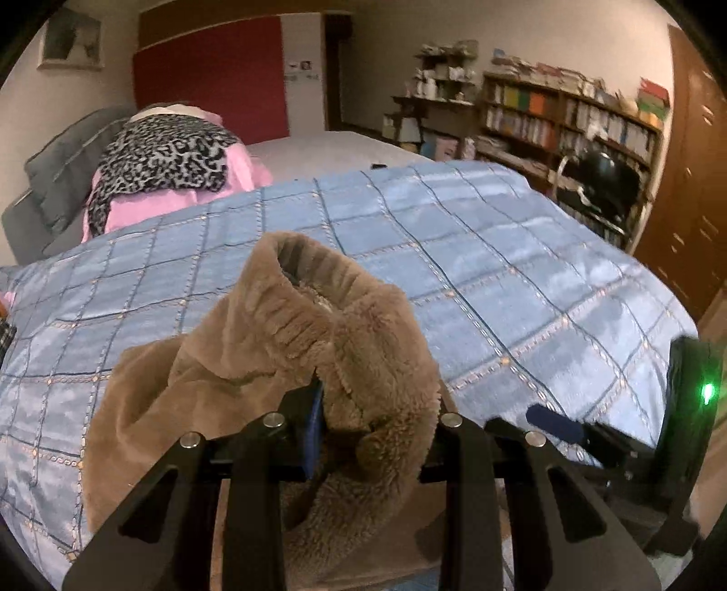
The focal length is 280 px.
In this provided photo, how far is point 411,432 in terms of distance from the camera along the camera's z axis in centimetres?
7.4

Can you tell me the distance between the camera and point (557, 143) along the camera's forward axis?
1.504 m

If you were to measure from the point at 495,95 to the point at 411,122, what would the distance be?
1.395 meters

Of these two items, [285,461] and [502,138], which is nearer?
[285,461]

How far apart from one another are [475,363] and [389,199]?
17.00 inches

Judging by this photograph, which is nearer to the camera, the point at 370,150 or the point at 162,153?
the point at 162,153

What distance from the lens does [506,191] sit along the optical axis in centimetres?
65.4

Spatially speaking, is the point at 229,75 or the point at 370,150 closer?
the point at 370,150

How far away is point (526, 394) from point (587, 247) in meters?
0.453

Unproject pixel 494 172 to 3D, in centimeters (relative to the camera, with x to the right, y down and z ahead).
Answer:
(40.3, -38.2, 71.3)

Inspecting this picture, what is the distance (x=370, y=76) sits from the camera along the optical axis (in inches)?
136.71

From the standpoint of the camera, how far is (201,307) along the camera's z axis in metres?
0.359

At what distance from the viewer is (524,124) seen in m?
1.709

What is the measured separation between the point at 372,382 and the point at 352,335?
0.055ft

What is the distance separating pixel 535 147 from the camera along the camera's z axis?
1.738 meters

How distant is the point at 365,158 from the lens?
1542mm

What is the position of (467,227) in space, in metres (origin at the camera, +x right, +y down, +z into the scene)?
(0.215, -0.146, 0.522)
